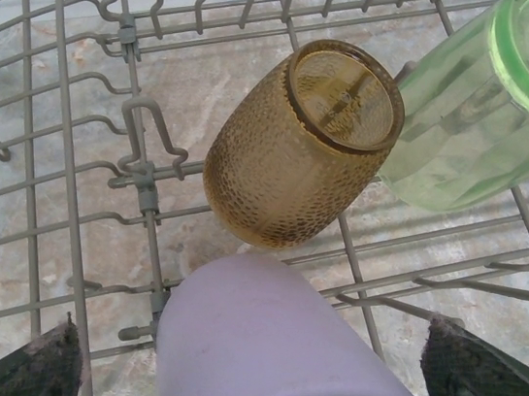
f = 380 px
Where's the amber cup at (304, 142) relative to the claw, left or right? Right
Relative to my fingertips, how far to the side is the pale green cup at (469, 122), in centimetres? 8.9 centimetres right
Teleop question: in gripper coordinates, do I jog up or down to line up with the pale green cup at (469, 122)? Up
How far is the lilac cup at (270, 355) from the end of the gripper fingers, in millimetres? 5 millimetres
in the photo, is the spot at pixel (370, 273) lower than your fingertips No
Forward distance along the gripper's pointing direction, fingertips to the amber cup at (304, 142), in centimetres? 5.8 centimetres
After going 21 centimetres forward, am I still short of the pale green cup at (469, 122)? No
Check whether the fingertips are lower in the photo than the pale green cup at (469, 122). Yes
